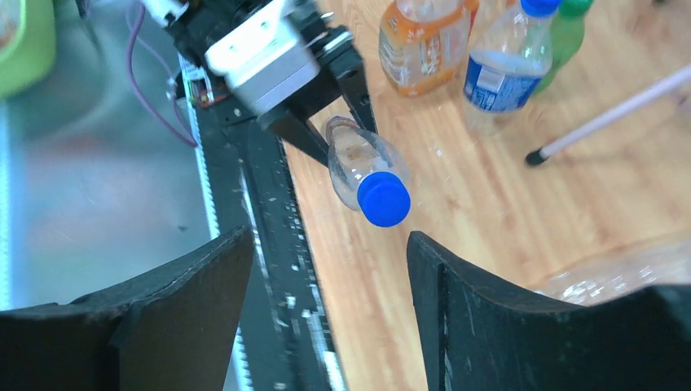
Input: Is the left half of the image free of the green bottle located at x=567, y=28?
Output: yes
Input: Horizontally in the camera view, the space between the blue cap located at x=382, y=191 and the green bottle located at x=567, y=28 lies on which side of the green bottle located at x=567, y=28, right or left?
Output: left
